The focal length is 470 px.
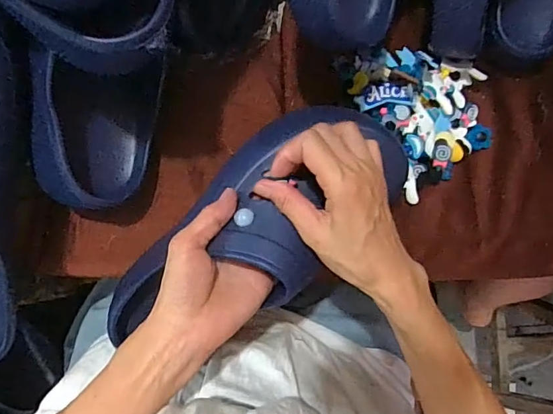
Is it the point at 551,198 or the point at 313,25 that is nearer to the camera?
the point at 313,25

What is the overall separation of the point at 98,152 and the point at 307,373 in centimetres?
27.7

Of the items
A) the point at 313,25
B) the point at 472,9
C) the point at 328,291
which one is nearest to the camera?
the point at 313,25

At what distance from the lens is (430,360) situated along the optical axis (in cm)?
33.7

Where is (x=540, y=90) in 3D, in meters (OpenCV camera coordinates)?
(0.283, -0.125, 0.495)

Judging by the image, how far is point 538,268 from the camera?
492mm

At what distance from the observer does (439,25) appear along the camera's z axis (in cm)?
41.6

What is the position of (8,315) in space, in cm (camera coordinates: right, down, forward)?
(-21.5, 8.7, 39.1)

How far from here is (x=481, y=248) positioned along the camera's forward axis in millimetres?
477

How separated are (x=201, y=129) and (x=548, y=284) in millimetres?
655

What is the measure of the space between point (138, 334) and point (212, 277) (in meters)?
0.065

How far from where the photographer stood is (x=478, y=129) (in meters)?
0.474

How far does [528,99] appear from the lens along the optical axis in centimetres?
49.3

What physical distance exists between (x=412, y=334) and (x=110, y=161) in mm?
280

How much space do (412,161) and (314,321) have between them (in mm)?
216

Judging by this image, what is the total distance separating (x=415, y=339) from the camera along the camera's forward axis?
0.333m

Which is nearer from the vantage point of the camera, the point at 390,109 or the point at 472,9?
the point at 472,9

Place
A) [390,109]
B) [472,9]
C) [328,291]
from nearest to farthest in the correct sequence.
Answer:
[472,9], [390,109], [328,291]

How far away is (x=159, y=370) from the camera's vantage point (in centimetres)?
33.1

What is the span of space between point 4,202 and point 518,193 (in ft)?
1.531

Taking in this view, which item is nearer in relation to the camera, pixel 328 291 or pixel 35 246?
pixel 35 246

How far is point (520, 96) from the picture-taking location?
1.614 ft

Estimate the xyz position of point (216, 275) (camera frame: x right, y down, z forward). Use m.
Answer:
(-0.045, 0.051, 0.357)
